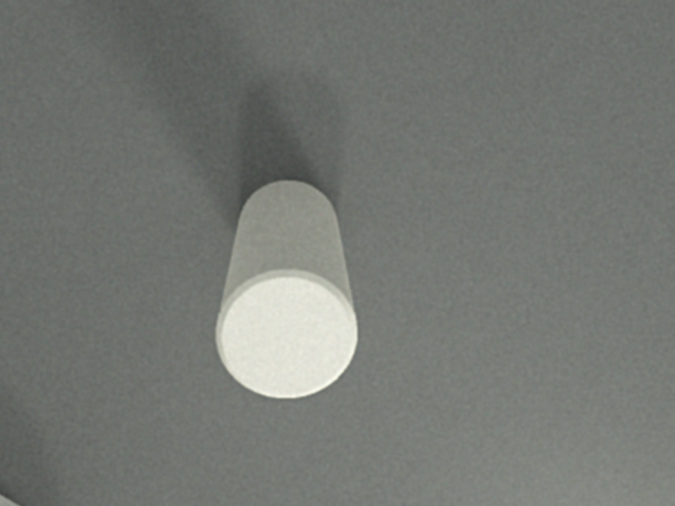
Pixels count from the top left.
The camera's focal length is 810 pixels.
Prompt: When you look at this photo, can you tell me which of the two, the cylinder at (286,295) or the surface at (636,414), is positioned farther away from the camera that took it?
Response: the surface at (636,414)

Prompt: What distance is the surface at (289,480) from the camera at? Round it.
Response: 25cm

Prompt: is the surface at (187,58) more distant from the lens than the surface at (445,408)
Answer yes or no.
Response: no

